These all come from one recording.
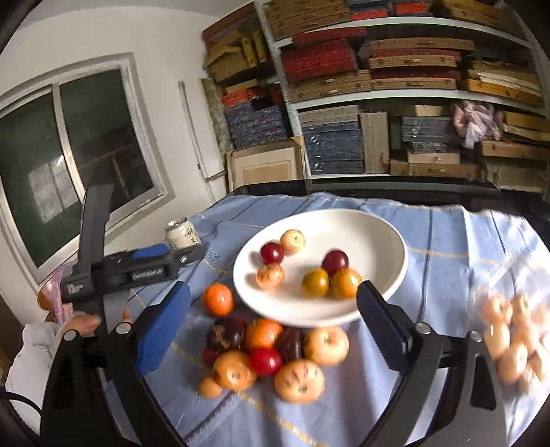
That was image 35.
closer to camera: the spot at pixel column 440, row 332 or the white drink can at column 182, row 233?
The spot at pixel column 440, row 332 is nearer the lens.
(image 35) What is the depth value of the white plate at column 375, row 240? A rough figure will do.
Around 13 inches.
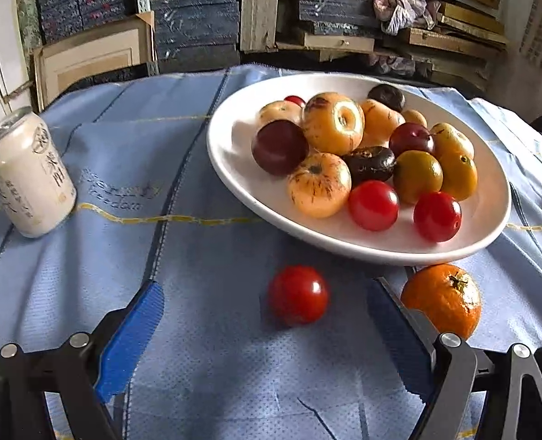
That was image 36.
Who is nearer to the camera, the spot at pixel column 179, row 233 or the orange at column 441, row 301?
The nearer one is the orange at column 441, row 301.
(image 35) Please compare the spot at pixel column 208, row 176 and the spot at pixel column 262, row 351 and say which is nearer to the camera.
It looks like the spot at pixel column 262, row 351 is nearer.
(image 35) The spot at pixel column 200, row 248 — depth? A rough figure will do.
I'd estimate 9 inches.
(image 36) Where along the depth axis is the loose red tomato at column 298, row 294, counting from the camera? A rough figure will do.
Close to 5 inches.
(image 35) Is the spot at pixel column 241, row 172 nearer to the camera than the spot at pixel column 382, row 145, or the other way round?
That would be the spot at pixel column 382, row 145.
